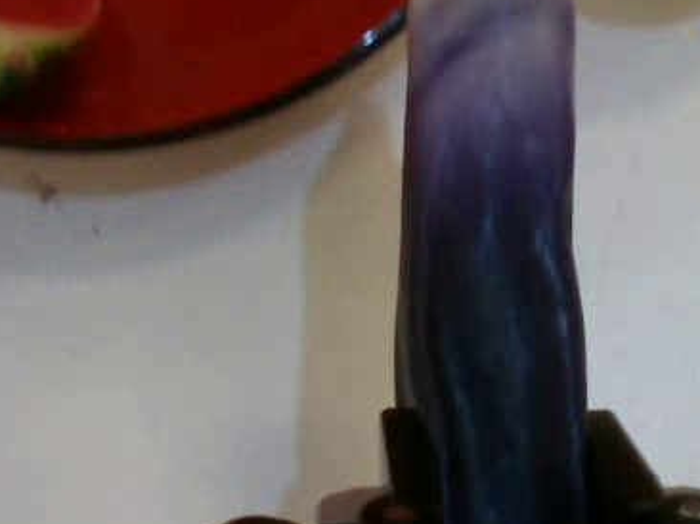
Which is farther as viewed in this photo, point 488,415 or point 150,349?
point 150,349

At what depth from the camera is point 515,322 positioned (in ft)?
0.549

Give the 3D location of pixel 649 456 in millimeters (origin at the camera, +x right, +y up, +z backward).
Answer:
(78, -51, -306)

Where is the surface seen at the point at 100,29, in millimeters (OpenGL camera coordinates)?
(-72, 68, -334)

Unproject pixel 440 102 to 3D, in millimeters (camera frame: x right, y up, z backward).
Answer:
(14, 24, -176)

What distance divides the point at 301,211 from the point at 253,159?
2.1 cm

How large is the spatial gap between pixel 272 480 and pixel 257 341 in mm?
38

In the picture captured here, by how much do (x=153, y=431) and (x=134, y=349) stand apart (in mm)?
24

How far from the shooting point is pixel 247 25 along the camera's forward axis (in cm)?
33.2

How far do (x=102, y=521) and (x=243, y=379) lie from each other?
0.177 ft

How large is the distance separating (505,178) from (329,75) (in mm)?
146

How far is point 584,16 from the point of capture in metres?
0.332

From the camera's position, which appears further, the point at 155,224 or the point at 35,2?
the point at 155,224

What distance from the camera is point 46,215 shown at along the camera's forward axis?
329mm

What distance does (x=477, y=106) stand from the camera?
172 mm

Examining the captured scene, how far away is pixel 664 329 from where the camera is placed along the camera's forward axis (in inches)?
12.33

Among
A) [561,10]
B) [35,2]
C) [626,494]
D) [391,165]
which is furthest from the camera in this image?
[391,165]

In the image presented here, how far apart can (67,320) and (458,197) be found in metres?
0.180

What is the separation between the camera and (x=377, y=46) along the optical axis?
31.0cm

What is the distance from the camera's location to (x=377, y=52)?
0.334 metres

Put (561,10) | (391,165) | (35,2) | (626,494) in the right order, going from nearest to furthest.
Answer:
(626,494) → (561,10) → (35,2) → (391,165)

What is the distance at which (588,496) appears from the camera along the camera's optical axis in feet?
0.542

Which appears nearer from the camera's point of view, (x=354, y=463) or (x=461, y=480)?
(x=461, y=480)
